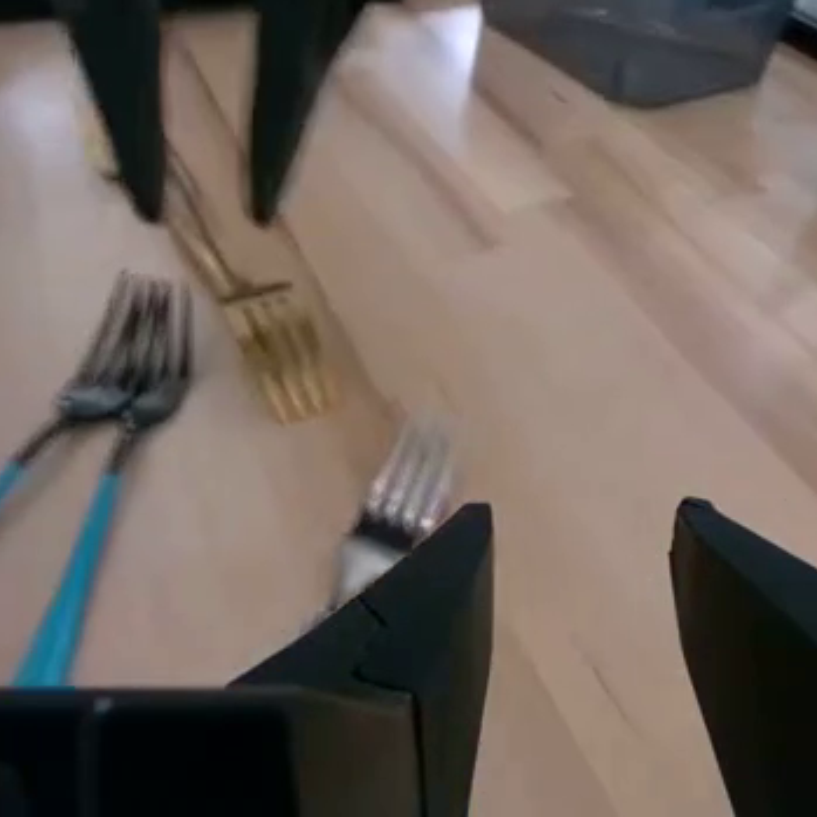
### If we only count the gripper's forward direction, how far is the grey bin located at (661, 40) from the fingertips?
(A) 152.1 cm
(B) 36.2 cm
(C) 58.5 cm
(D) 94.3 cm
(B) 36.2 cm

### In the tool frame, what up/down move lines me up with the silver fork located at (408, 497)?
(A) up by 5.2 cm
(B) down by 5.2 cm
(B) down by 5.2 cm

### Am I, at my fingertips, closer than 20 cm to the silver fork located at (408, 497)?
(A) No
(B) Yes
(B) Yes

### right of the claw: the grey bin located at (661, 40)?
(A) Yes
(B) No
(A) Yes

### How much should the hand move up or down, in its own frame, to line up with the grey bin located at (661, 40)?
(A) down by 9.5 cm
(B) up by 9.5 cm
(B) up by 9.5 cm

